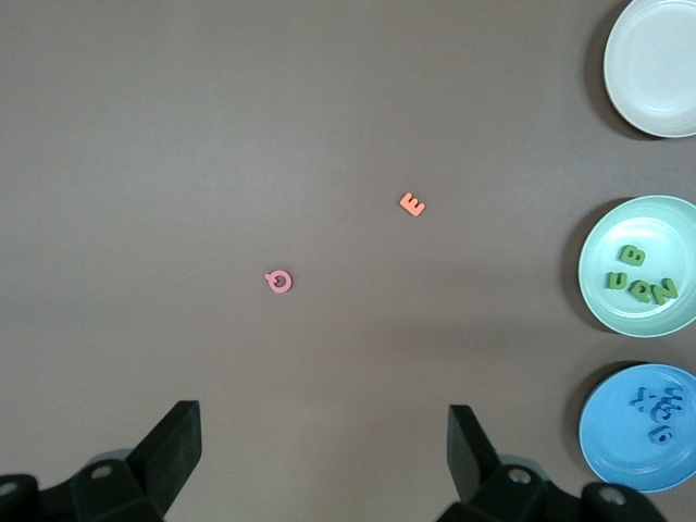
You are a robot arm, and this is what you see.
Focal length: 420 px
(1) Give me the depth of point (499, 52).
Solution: Depth: 568 mm.
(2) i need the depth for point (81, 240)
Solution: The camera is 607 mm from point (81, 240).
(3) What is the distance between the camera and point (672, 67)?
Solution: Estimated at 562 mm.
